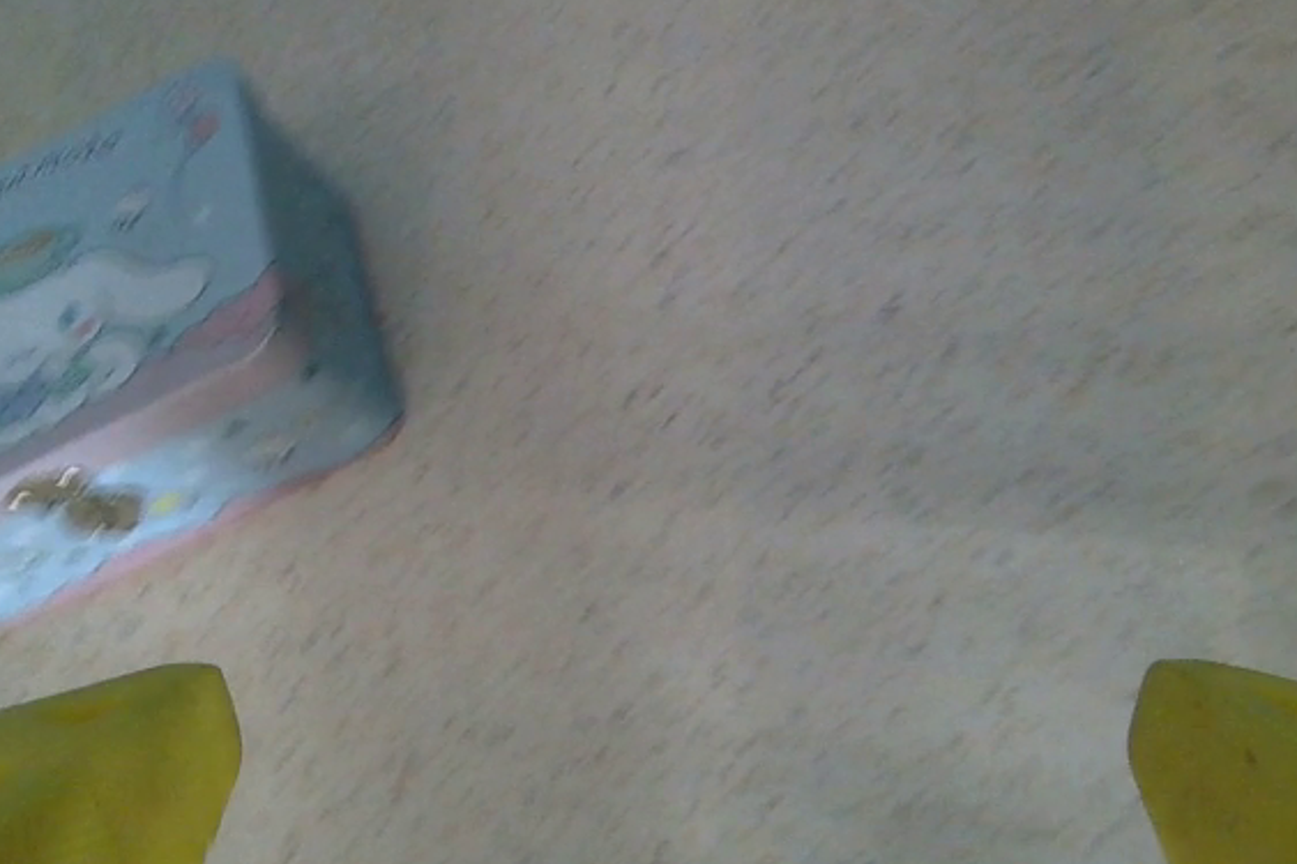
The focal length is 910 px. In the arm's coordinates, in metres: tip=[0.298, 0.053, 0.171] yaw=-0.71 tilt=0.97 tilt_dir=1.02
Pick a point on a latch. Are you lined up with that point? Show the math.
Latch: at (70, 498)
Spot straight below the gripper: (818, 795)
Gap right in the picture: about -0.207 m
Gap up in the picture: about 0.079 m
Picture right, in the arm's axes = (cos(yaw), sin(yaw)) = (cos(-0.71), sin(-0.71)) = (0.758, -0.652)
Picture up, in the arm's axes = (-sin(yaw), cos(yaw)) = (0.652, 0.758)
Move = gap right * picture right + gap up * picture up = -0.207 * (0.758, -0.652) + 0.079 * (0.652, 0.758) = (-0.105, 0.195) m
New position = tip + move = (0.298, 0.053) + (-0.105, 0.195) = (0.193, 0.248) m
Distance to move = sqrt((-0.105)^2 + 0.195^2) = 0.221 m
Lined up (within 0.02 m)? 0.221 >= 0.02, so no
